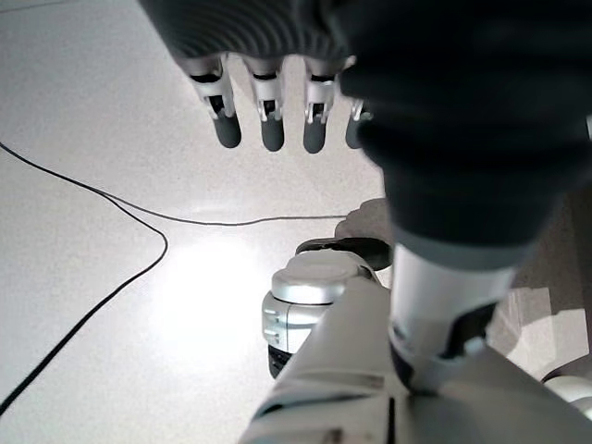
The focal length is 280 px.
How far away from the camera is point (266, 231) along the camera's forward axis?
637mm

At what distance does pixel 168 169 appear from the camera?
0.671m

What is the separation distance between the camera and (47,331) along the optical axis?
68.7 centimetres

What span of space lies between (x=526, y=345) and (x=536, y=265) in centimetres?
16.0

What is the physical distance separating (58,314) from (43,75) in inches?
23.48

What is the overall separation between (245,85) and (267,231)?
0.344m

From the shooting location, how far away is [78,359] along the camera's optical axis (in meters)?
0.682

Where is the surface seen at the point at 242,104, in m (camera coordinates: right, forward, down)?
(-0.109, 0.667, -0.317)

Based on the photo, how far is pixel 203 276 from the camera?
0.644 m

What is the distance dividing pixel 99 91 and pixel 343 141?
60.3 centimetres

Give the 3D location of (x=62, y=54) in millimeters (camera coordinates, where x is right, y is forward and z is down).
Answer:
(-570, 728, -467)

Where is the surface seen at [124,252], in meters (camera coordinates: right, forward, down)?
(-0.386, 0.672, 0.026)

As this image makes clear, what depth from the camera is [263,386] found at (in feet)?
2.000

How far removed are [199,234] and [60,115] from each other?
18.36 inches

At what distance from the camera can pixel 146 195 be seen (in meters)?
0.674

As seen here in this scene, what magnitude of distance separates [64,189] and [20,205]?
123mm

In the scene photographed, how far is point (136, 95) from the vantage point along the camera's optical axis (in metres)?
0.693

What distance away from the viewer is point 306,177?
637 mm
